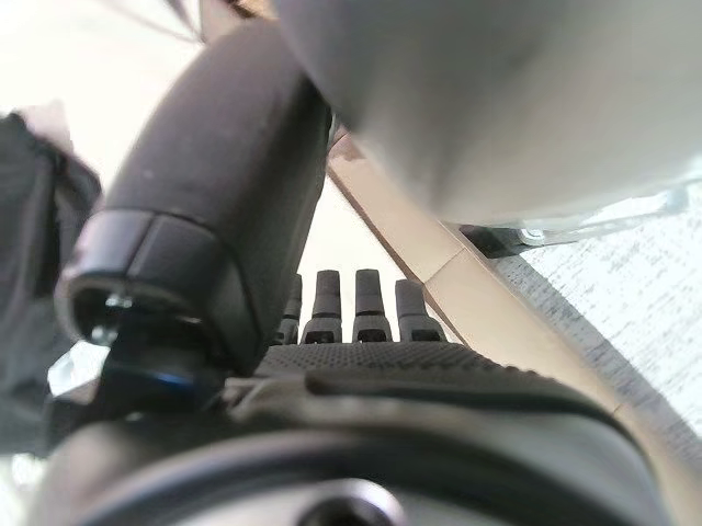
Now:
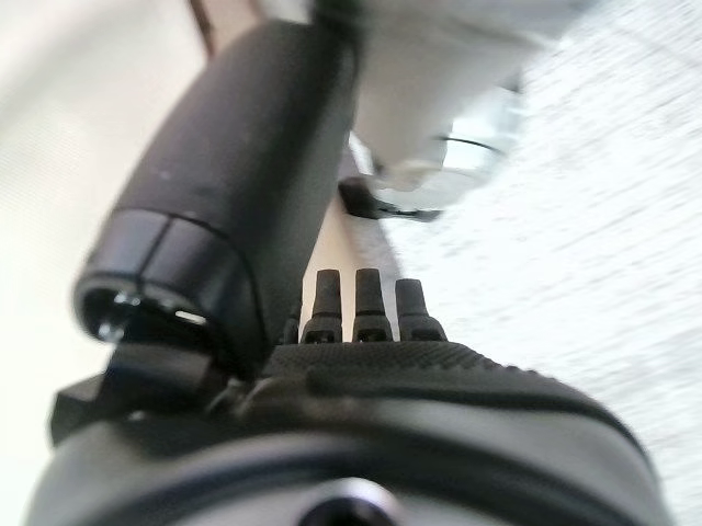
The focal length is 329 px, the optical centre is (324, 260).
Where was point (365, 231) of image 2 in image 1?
[507, 272]
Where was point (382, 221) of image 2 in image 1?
[522, 257]
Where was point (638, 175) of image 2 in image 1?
out of view
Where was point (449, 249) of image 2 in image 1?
[616, 261]
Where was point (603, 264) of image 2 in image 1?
out of view
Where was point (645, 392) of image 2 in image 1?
out of view
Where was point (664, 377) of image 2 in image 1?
out of view
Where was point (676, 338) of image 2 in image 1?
out of view
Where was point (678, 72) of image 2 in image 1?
out of view
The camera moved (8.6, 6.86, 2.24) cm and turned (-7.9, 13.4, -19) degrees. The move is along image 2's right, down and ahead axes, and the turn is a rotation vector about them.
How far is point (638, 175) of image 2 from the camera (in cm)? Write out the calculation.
Same point in image 1: out of view, so can't triangulate
Depth ≈ 49.0 cm
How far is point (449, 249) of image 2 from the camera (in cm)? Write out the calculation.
Same point in image 1: (616, 261)
Lens distortion: small
Corrected for the turn = (616, 261) rotated by (7.9, -13.4, 19) degrees = (493, 288)
Parallax in x = 493 − 449 = 44 px
Pixels from centre = 493 − 324 = 169 px
Depth = (focal length × move right − pixels from centre × move ahead) / parallax = (329 × 8.6 − 169 × 2.24) / 44 = (2829.4 − 378.56) / 44 = 2450.84 / 44 = 55.7 cm
